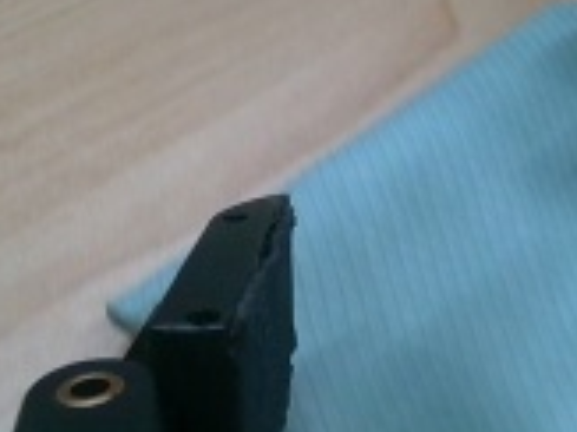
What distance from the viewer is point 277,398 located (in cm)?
8.6

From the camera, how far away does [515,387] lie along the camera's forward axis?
0.388ft

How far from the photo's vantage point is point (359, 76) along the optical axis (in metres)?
0.17

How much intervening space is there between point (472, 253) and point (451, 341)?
20 millimetres

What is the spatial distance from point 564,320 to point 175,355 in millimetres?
78

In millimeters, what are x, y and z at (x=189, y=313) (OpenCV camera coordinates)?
(-9, 9, 74)

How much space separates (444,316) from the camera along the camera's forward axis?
134mm

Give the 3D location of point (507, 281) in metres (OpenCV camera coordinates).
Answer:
(0.040, 0.012, 0.136)

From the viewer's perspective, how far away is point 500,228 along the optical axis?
0.476ft

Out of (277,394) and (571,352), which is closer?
(277,394)

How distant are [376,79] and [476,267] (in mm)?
54

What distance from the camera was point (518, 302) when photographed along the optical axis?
0.430 ft

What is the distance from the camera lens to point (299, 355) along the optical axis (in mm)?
121

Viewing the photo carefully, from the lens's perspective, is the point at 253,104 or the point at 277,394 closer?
the point at 277,394

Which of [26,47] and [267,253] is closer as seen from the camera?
[267,253]

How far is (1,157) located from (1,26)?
0.126 ft

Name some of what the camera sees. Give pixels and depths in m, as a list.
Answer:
- cloth (543, 373): 0.116 m

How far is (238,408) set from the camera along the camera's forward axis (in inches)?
2.85
